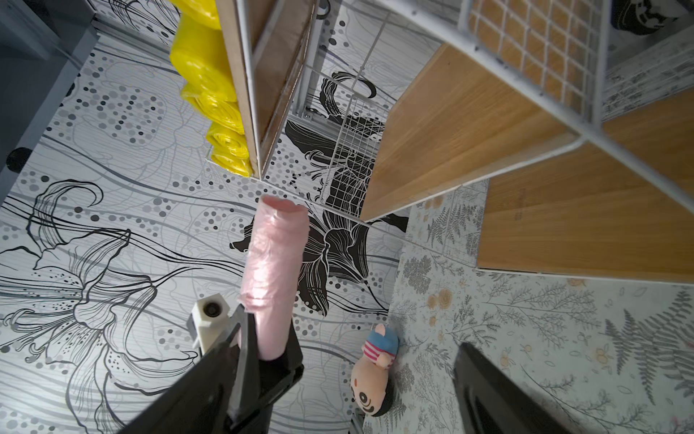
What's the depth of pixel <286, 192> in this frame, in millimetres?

around 702 millimetres

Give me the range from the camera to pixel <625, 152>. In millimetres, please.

around 110 millimetres

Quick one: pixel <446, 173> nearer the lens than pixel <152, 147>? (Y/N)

Y

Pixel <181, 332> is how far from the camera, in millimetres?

around 601 millimetres

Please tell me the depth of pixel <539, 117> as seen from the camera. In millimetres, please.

around 125 millimetres

